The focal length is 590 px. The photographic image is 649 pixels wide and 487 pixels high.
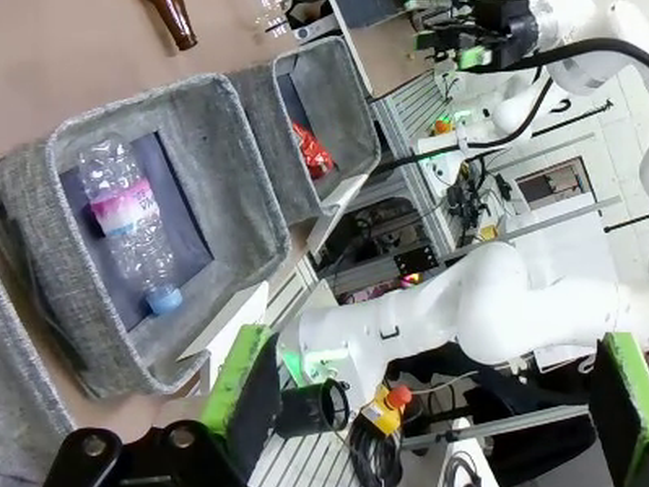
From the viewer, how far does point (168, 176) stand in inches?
25.23

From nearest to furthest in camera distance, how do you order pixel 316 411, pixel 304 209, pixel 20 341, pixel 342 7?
pixel 20 341 < pixel 304 209 < pixel 316 411 < pixel 342 7

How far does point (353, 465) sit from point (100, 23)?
2.835ft

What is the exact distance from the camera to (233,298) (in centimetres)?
61.6

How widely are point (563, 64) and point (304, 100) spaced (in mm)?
424

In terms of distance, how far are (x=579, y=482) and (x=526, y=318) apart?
2535mm

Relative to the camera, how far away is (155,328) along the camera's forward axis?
1.845 ft

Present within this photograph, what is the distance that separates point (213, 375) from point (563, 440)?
2384mm

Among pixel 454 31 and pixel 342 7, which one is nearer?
pixel 454 31

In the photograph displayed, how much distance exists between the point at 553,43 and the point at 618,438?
0.802 m

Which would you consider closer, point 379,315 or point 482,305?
point 482,305

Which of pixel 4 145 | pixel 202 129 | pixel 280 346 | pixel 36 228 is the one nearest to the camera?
pixel 36 228

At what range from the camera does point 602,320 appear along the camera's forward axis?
79.3 cm

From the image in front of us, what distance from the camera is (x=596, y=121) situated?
302.3 cm

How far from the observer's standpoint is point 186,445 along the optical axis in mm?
105

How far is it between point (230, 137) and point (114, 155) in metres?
0.130

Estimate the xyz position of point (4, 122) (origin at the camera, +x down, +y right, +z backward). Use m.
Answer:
(-0.100, -0.287, -0.465)

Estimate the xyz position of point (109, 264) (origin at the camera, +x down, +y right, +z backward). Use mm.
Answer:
(22, -204, -536)

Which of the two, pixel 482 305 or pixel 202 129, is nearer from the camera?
pixel 202 129

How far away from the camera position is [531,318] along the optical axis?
0.816 m

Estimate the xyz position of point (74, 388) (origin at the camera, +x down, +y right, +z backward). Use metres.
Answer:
(0.124, -0.214, -0.463)

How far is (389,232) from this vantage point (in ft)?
8.245

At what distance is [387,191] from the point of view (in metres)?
2.036
